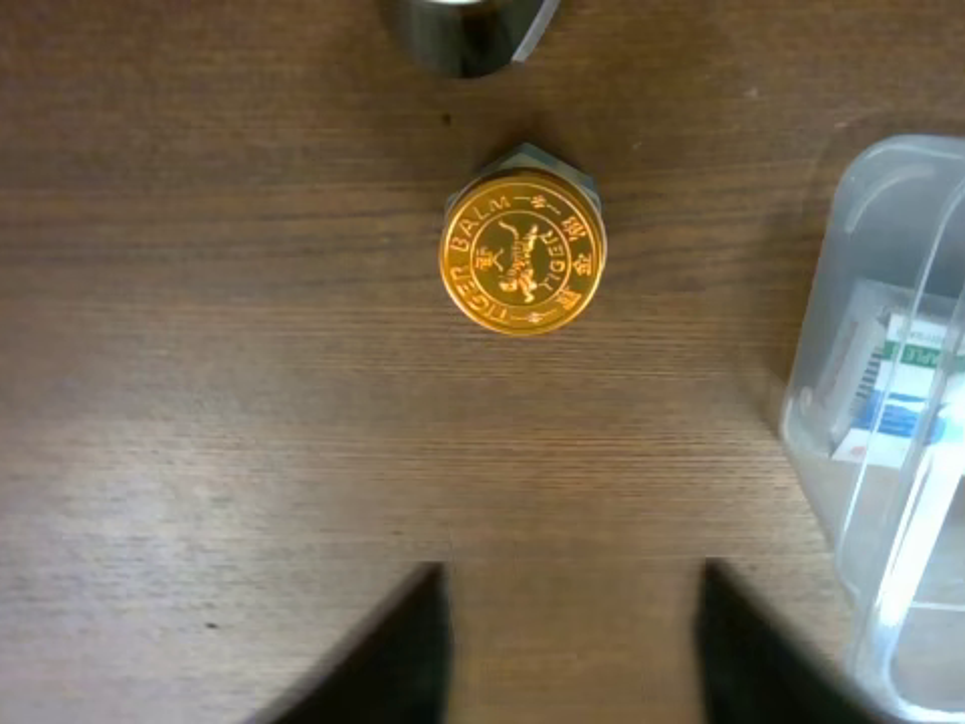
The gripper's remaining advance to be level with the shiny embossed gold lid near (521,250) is 0.08 metres.
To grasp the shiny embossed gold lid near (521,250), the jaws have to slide left.
